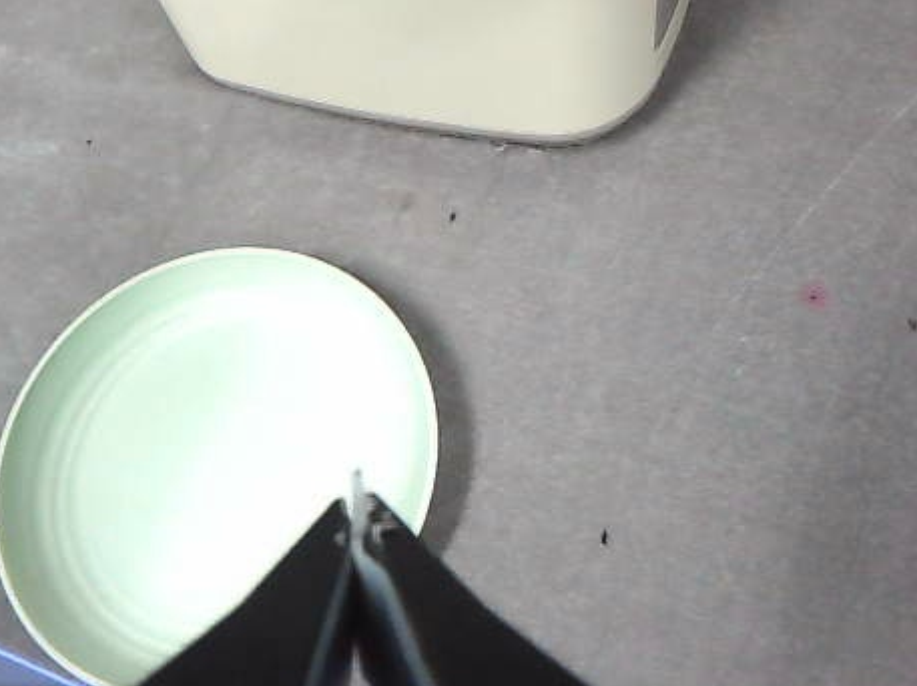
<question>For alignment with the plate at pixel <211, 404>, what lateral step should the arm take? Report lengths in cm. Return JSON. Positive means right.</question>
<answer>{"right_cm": -6.7}</answer>
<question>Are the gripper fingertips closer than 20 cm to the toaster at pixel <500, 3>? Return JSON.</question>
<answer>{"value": false}</answer>
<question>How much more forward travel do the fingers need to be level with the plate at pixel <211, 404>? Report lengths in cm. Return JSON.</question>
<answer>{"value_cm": 26.0}</answer>
